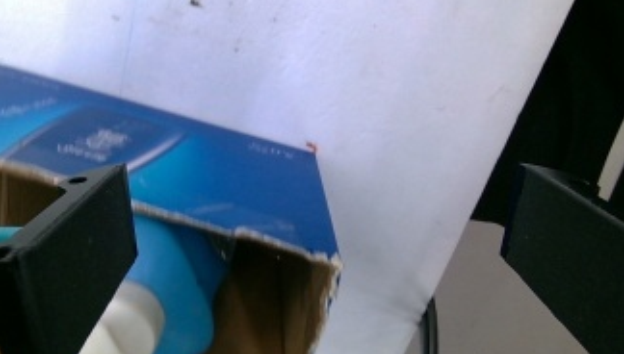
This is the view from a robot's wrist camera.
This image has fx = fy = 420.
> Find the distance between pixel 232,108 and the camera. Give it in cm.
about 31 cm
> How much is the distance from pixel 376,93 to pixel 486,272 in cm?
about 92 cm
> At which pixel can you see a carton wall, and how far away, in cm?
191,177, 20 cm
